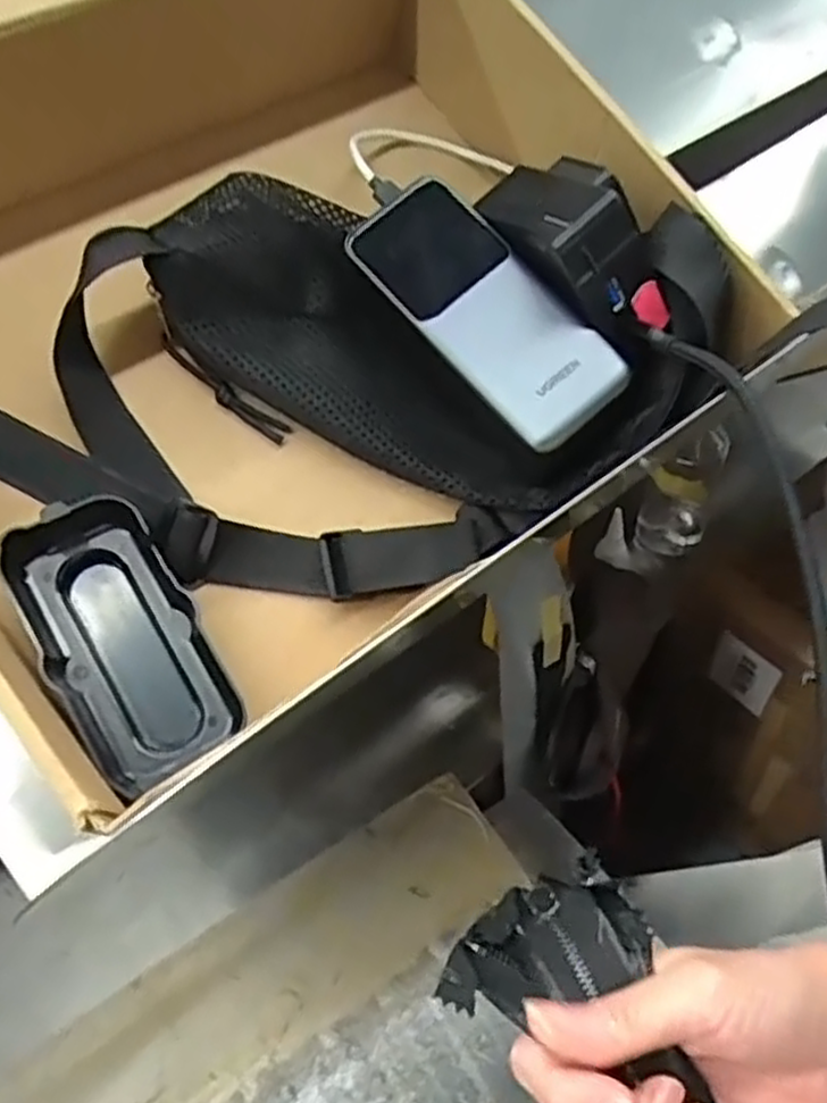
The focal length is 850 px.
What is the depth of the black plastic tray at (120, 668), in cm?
31.9
